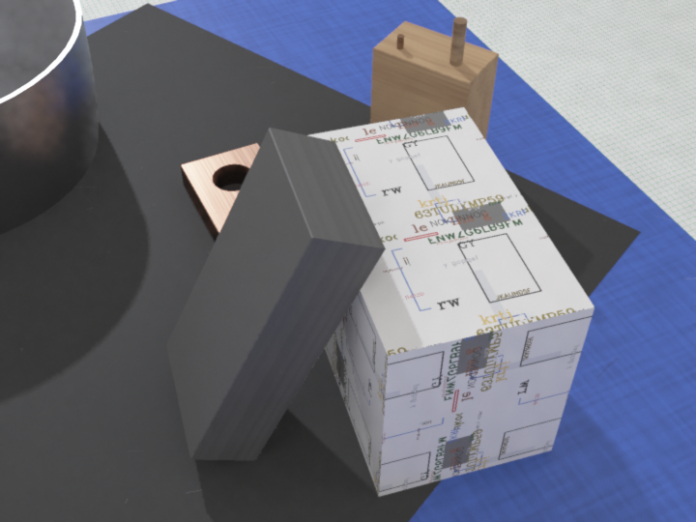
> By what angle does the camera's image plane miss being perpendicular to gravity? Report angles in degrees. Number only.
44
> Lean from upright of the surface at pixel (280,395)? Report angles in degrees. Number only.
0
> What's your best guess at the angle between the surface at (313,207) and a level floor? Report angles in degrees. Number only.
26
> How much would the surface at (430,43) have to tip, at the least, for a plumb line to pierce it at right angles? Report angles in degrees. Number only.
0
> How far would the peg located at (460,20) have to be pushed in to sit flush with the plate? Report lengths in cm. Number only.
2.7
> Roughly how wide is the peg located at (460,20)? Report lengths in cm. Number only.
0.8
